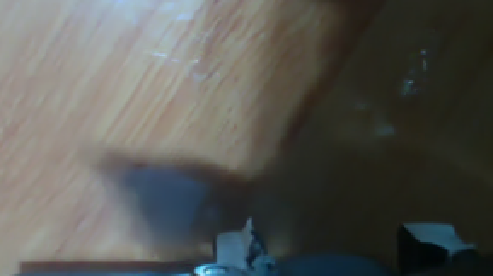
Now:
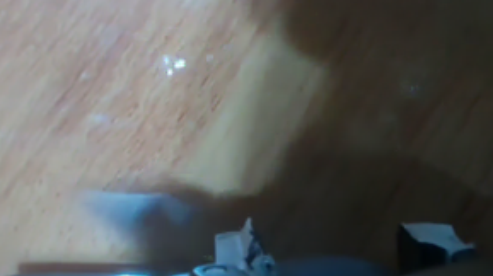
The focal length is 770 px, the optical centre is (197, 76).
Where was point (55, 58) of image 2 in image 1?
[53, 211]
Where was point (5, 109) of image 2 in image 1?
[7, 258]
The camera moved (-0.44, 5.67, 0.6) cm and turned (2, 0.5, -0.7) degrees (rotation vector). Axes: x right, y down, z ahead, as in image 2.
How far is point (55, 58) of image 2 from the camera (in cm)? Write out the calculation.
In image 1: (53, 211)
Lens distortion: small
Corrected for the turn = (53, 211) rotated by (-2, -0.5, 0.7) degrees = (43, 237)
Shift in y = 237 - 58 = 179 px
Pixels from centre = 237 - 76 = 161 px
Depth = (focal length * move down - pixels from centre * move ahead) / shift = (770 * 5.67 - 161 * 0.6) / 179 = (4365.9 - 96.6) / 179 = 4269.3 / 179 = 23.9 cm
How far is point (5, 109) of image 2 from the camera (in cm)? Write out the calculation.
In image 1: (7, 258)
Lens distortion: small
Corrected for the turn = (7, 258) rotated by (-2, -0.5, 0.7) degrees = (-4, 285)
Shift in y = 285 - 109 = 176 px
Pixels from centre = 285 - 76 = 209 px
Depth = (focal length * move down - pixels from centre * move ahead) / shift = (770 * 5.67 - 209 * 0.6) / 176 = (4365.9 - 125.4) / 176 = 4240.5 / 176 = 24.1 cm
